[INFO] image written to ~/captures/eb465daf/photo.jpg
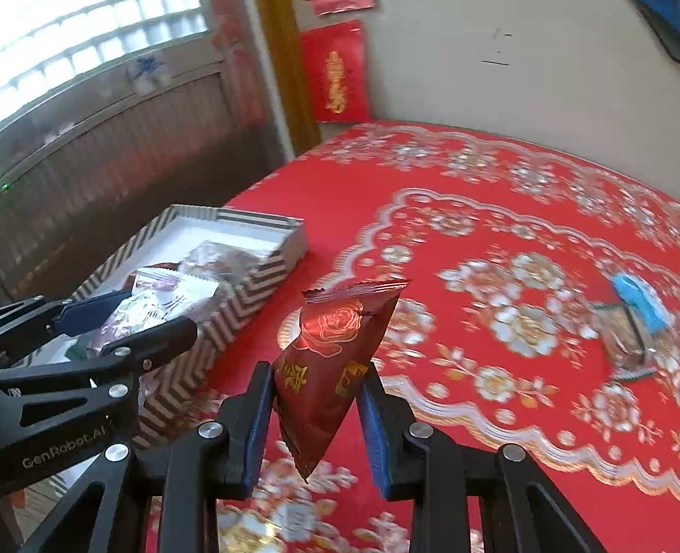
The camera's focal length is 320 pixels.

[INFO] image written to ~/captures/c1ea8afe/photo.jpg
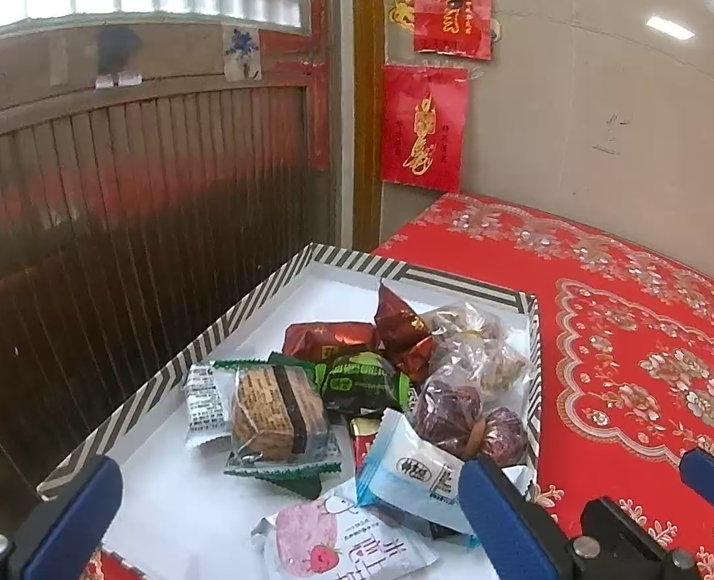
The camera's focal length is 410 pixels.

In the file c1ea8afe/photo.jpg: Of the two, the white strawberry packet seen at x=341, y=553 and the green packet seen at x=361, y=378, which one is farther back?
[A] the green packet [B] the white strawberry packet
A
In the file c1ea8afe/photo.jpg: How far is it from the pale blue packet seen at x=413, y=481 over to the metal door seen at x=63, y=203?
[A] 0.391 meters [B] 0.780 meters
A
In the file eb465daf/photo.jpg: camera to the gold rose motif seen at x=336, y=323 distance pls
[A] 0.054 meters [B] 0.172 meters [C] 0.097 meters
C
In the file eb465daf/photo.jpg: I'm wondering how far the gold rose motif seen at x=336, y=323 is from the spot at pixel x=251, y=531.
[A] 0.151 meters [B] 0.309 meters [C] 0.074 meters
A
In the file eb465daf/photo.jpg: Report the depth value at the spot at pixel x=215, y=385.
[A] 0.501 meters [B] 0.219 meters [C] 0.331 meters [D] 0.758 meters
B
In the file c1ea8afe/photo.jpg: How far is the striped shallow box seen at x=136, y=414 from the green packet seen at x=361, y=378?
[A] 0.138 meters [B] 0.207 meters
A
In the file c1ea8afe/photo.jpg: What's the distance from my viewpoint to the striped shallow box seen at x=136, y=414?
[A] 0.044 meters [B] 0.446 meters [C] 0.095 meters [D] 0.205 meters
D
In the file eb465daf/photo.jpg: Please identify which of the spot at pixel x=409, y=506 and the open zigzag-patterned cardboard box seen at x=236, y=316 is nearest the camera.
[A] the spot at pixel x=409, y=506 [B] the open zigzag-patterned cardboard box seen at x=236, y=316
A
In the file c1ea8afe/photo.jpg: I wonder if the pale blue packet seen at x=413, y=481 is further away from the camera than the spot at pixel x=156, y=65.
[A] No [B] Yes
A
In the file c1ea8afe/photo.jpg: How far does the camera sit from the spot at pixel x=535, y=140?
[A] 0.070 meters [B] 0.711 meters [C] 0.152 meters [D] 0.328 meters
B
